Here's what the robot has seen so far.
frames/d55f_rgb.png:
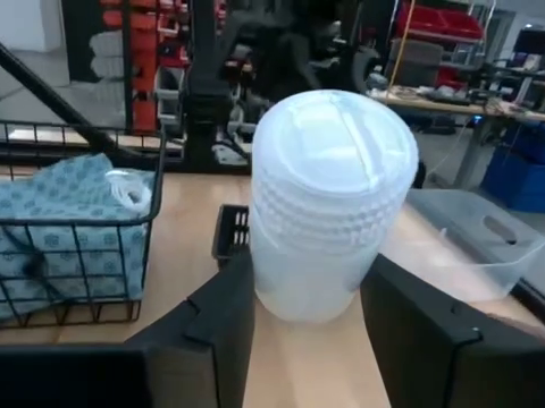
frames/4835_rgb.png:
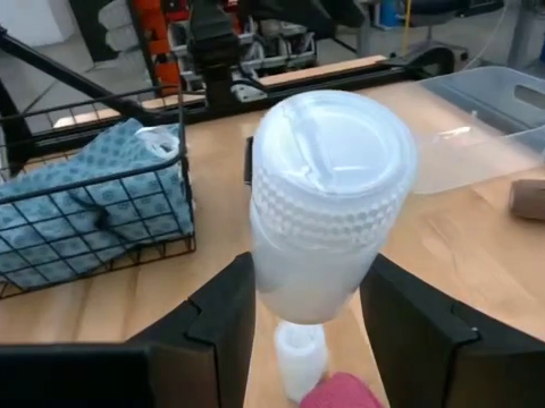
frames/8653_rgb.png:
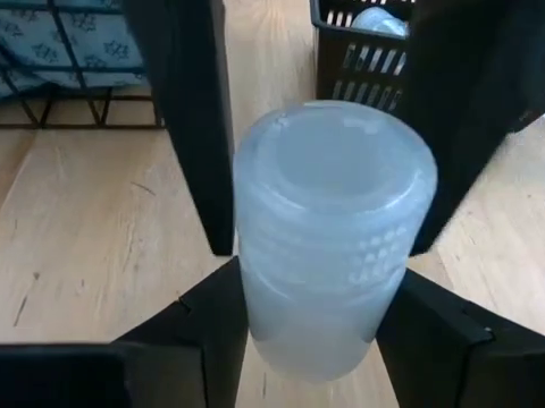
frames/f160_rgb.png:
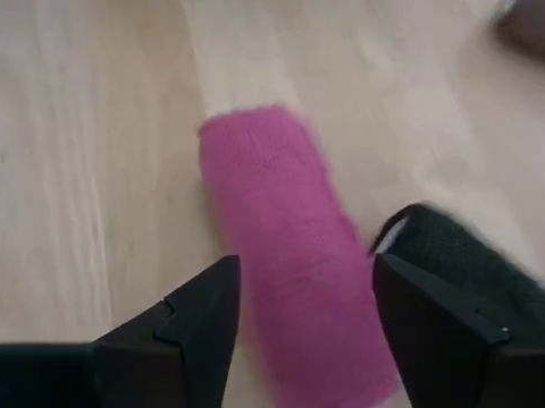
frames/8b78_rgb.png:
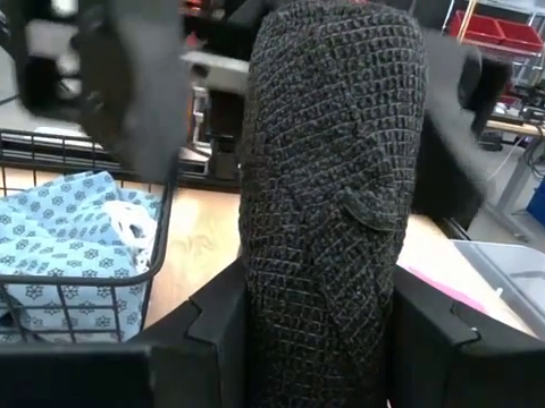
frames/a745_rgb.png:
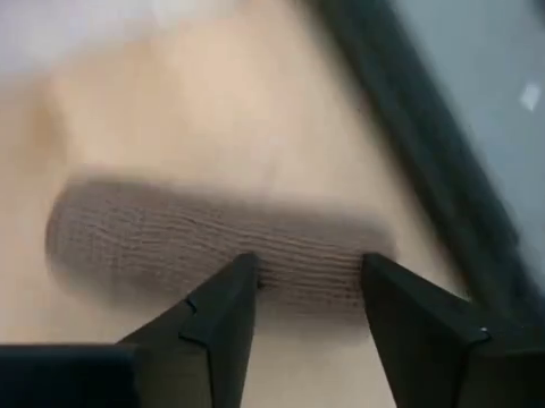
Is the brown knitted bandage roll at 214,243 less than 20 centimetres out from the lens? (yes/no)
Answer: yes
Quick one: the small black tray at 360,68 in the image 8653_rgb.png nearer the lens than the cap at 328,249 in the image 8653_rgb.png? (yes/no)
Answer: no
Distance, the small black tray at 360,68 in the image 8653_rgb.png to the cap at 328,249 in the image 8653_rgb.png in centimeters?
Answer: About 16.3 centimetres, straight-line.
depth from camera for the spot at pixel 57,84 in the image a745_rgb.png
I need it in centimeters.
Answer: The camera is 12.3 centimetres from the spot at pixel 57,84 in the image a745_rgb.png.
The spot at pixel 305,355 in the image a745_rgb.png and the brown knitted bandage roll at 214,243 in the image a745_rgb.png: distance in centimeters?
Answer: approx 4.6 centimetres
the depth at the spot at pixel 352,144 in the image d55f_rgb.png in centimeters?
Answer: It's about 7.1 centimetres away.
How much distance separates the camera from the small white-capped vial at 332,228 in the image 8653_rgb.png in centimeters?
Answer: It's 5.5 centimetres away.
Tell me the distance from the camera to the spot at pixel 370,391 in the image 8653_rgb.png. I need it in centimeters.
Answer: Estimated at 12.2 centimetres.
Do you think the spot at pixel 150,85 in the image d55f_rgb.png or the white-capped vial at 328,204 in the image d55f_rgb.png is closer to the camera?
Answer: It looks like the white-capped vial at 328,204 in the image d55f_rgb.png is nearer.
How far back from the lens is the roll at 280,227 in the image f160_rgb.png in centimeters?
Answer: The roll at 280,227 in the image f160_rgb.png sits about 12.2 centimetres away.
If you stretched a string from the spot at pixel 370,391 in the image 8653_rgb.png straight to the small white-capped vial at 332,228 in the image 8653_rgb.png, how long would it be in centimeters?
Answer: I get 9.3 centimetres.
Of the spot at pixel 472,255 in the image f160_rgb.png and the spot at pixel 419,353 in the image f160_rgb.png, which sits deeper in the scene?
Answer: The spot at pixel 472,255 in the image f160_rgb.png is further.
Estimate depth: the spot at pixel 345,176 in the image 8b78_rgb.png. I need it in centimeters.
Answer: It's 7.4 centimetres away.
